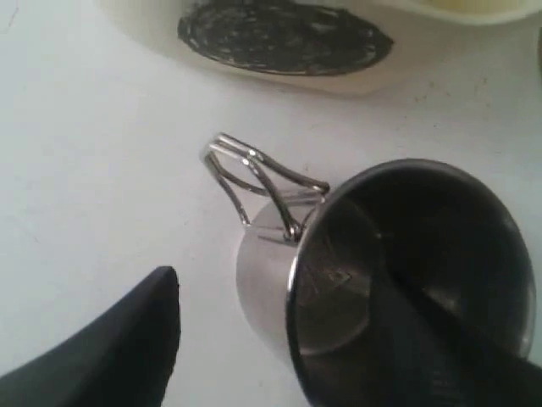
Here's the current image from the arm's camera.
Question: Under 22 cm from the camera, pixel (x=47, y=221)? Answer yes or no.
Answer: yes

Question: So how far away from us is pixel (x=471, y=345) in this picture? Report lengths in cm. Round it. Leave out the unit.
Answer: 8

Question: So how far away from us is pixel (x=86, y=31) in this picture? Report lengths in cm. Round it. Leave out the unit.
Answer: 17

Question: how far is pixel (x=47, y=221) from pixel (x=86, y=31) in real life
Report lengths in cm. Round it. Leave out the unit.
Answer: 8

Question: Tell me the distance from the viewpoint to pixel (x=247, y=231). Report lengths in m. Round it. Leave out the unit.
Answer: 0.19

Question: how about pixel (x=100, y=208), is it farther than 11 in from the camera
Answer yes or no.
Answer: no

